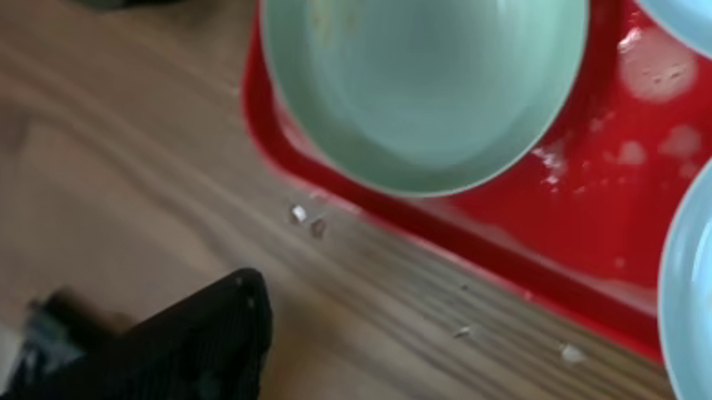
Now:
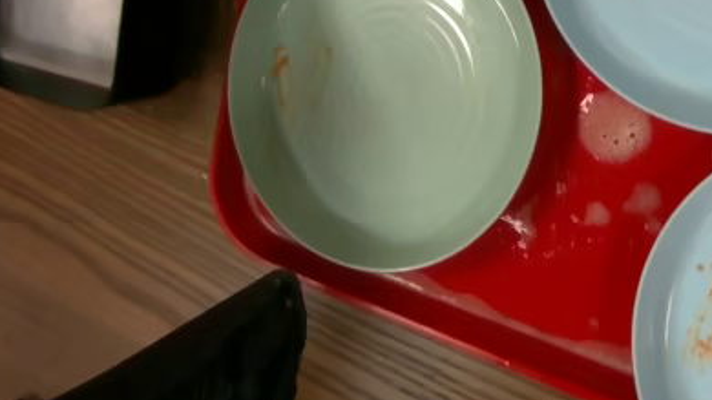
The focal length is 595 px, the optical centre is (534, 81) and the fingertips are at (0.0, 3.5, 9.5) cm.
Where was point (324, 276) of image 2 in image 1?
[351, 197]
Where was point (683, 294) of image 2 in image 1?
out of view
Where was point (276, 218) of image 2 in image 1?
[307, 137]
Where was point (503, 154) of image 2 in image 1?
[538, 88]
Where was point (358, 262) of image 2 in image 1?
[386, 185]
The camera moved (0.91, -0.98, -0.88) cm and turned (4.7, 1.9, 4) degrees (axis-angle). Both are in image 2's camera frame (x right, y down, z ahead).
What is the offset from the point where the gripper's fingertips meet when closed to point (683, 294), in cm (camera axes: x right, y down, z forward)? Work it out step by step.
Match in image 1: out of view, so can't triangulate
Depth ≈ 25.8 cm
Right of the camera = (x − centre x) × depth / focal length = (683 − 534) × 25.8 / 595 = 6.5 cm
Down from the camera = (y − centre y) × depth / focal length = (294 − 81) × 25.8 / 595 = 9.2 cm
Offset = (right, down, depth) − fingertips = (6.5, 9.2, 25.8) − (0.0, 3.5, 9.5) = (6.5, 5.7, 16.3) cm
Would closing now pinch that exact spot? no
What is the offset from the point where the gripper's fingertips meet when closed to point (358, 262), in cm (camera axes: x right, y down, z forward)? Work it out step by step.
Match in image 1: (386, 185)
Lens distortion: small
Corrected for the turn = (386, 185) rotated by (-4.7, -1.9, -4) degrees = (371, 248)
Parallax in y = 248 − 262 = -14 px
Pixels from centre = 248 − 81 = 167 px
Depth = (focal length × move down − pixels from centre × move ahead) / parallax = (595 × (-0.98) − 167 × (-0.88)) / (-14) = (-583.1 − (-146.96)) / (-14) = -436.14 / (-14) = 31.2 cm
Right of the camera = (x − centre x) × depth / focal length = (358 − 534) × 31.2 / 595 = -9.2 cm
Down from the camera = (y − centre y) × depth / focal length = (262 − 81) × 31.2 / 595 = 9.5 cm
Offset = (right, down, depth) − fingertips = (-9.2, 9.5, 31.2) − (0.0, 3.5, 9.5) = (-9.2, 6.0, 21.7) cm
Would closing now pinch that exact spot? no
